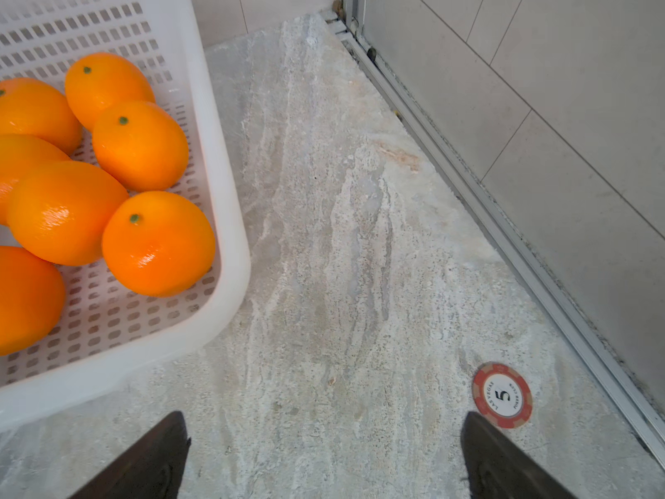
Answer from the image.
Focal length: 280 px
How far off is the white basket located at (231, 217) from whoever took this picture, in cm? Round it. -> about 14 centimetres
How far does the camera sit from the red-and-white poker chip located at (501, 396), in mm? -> about 205 millimetres
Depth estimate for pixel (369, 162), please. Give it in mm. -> about 296 millimetres
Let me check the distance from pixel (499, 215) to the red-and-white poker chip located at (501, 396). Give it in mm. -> about 184 millimetres
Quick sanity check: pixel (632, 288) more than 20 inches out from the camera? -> no
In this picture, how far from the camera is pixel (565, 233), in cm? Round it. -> about 27 centimetres
